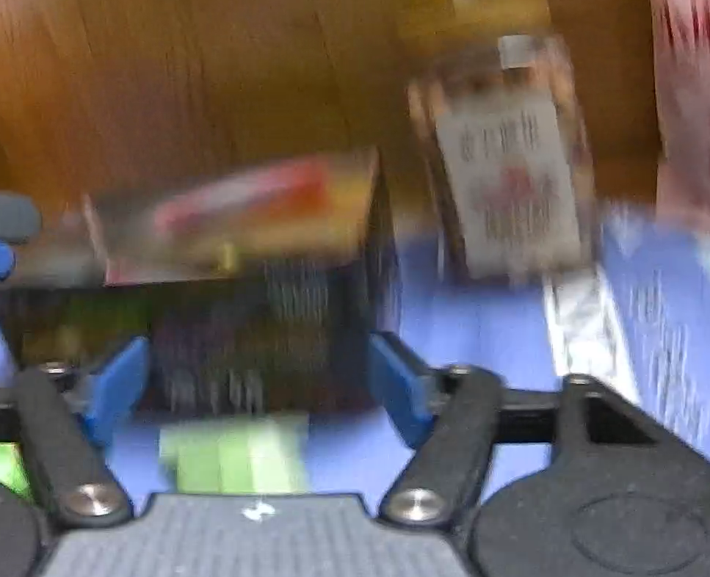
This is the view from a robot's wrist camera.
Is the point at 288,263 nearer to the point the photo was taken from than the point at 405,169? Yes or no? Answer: Yes.
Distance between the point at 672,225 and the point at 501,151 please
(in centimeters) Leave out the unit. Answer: 14
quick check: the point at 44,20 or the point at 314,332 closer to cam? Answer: point at 314,332
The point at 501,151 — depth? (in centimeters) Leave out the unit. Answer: 27
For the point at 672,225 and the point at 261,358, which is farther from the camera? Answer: point at 672,225
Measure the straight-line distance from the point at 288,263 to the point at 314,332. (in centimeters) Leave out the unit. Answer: 3
